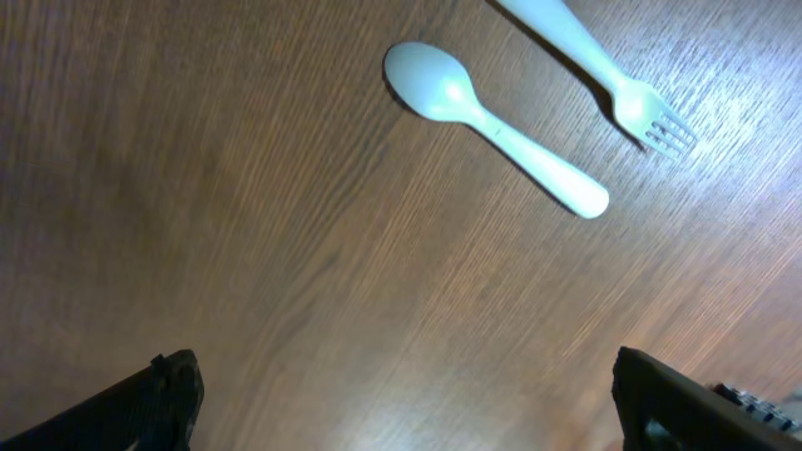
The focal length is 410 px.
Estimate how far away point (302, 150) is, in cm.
23.6
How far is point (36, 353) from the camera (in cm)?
28.0
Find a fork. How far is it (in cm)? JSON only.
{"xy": [647, 118], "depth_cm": 23.1}
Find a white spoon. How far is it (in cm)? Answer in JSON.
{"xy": [427, 75], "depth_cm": 21.6}
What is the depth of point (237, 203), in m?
0.25
